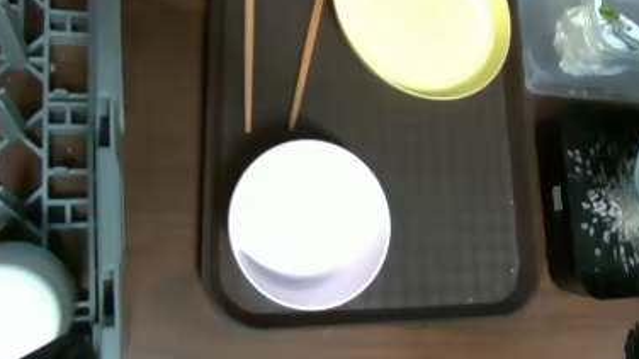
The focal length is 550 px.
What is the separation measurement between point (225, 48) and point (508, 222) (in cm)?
29.6

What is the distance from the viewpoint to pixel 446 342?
0.47 meters

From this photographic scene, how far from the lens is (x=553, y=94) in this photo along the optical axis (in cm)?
54.8

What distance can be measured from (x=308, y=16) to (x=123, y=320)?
11.01 inches

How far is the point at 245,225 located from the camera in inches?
16.24

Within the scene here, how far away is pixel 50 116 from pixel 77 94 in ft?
0.07

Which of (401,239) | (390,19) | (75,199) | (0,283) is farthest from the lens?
(390,19)

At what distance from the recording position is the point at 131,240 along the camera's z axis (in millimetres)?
400

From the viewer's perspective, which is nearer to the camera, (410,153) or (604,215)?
(410,153)

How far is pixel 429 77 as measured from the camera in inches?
19.65

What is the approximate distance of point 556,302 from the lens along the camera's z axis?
510 mm

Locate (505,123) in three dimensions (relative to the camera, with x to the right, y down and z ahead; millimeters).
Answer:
(180, -54, 522)

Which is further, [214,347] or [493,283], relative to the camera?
[493,283]

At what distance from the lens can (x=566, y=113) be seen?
0.53 m

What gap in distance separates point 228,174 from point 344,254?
0.11 meters

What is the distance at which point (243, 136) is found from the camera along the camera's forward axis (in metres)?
0.43

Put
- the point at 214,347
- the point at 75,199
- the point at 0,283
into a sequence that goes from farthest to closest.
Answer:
the point at 214,347 → the point at 75,199 → the point at 0,283

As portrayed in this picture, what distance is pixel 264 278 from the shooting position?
0.41 meters

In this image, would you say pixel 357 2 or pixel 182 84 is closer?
pixel 182 84

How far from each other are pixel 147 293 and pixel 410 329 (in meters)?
0.21

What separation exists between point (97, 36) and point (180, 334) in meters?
0.21

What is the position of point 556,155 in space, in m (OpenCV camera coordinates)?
(0.229, -0.023, 0.518)

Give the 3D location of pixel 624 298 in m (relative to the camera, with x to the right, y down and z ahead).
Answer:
(0.307, 0.120, 0.538)
